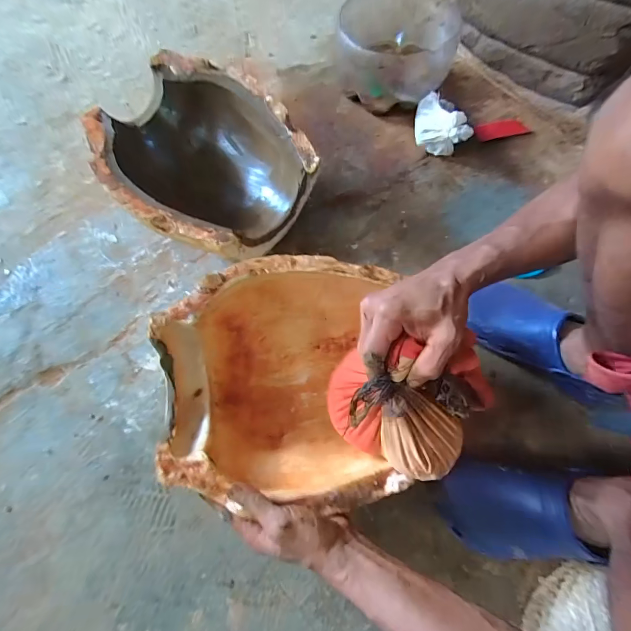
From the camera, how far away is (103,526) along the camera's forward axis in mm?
450

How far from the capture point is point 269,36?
0.907 meters

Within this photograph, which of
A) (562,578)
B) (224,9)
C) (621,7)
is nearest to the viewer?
(562,578)

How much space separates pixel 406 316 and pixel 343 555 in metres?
0.233

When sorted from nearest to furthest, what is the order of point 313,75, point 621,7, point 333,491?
point 333,491, point 621,7, point 313,75

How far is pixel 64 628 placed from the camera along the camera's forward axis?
40.2 centimetres

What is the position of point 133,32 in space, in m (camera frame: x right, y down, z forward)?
(-0.480, -0.740, 0.921)

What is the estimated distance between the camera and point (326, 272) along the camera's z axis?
1.450 ft

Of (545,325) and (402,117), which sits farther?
(402,117)

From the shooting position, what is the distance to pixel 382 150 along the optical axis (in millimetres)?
722

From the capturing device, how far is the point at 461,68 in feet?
2.673

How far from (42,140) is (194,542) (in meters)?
0.879

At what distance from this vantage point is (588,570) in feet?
1.350

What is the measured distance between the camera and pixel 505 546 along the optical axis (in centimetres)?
40.6

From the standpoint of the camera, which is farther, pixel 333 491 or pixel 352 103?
pixel 352 103

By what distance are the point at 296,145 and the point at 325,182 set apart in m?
0.139

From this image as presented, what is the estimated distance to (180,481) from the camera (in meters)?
0.350

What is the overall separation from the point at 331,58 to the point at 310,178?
0.497 meters

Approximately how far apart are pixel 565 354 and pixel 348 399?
1.008 ft

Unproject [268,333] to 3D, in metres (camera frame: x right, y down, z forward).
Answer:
(-0.070, 0.027, 0.504)

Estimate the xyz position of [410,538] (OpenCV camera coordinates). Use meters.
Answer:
(0.126, 0.298, 0.445)

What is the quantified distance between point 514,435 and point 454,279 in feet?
1.021

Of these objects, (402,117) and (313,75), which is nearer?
(402,117)
